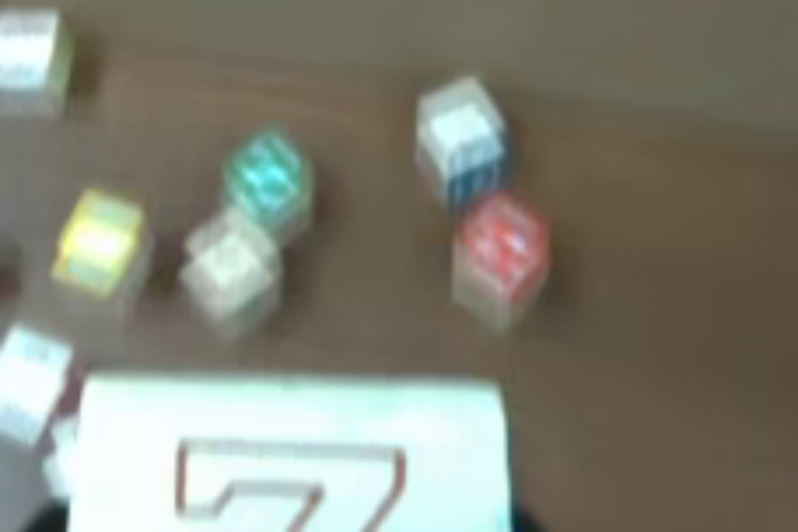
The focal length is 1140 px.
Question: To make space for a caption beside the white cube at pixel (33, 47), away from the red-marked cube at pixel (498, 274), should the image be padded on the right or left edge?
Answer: left

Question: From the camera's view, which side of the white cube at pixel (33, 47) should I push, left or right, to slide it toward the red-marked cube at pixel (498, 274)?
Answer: left

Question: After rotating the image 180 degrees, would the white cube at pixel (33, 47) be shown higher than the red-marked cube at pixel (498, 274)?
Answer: no

